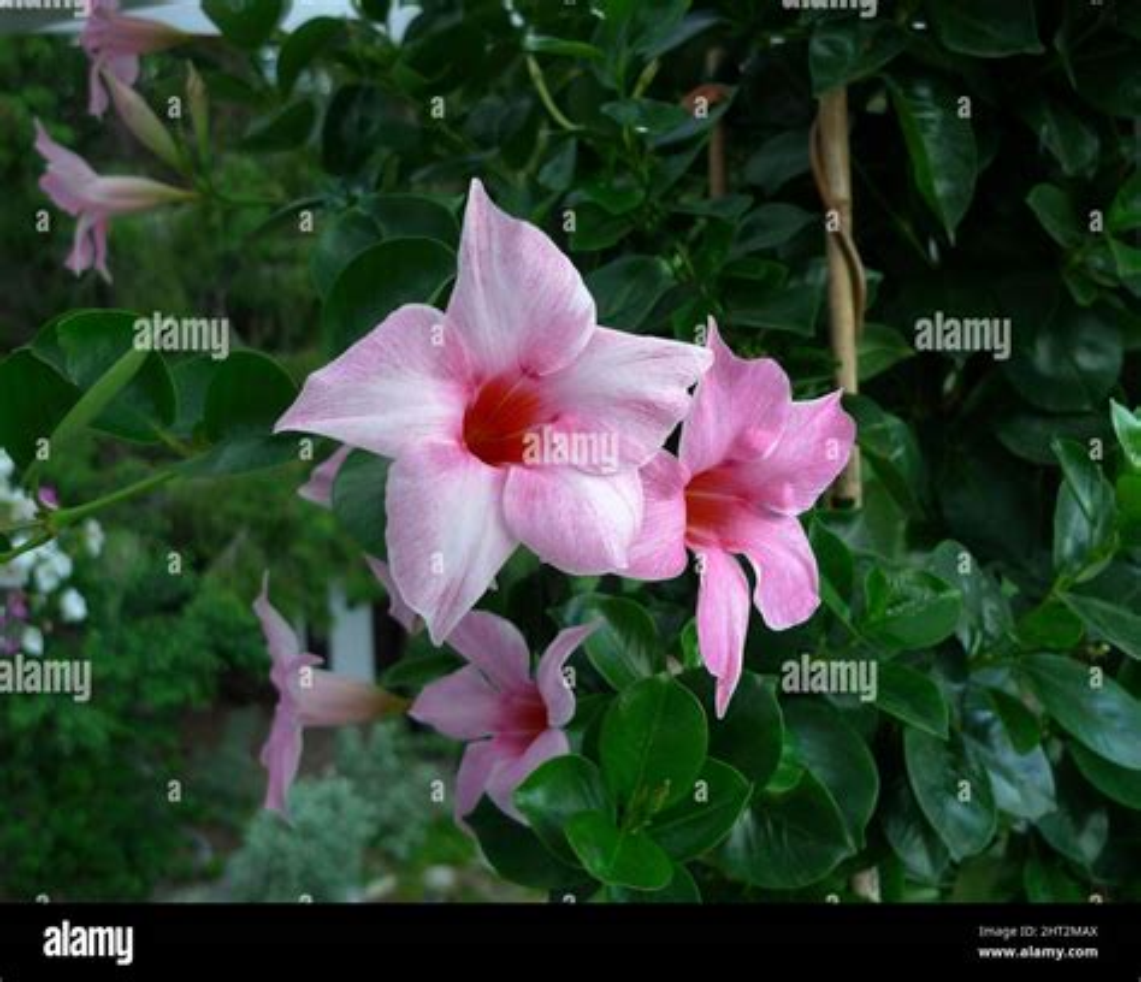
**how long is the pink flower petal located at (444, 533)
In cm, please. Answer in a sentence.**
The length of the pink flower petal located at (444, 533) is about 3.8 cm.

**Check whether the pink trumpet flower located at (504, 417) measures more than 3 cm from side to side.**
yes

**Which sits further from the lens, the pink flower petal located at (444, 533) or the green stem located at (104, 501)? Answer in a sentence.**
Comparing the green stem located at (104, 501) with the pink flower petal located at (444, 533), the object at greater depth is the green stem.

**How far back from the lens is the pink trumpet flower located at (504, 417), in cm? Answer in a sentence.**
The depth of the pink trumpet flower located at (504, 417) is 45.3 cm.

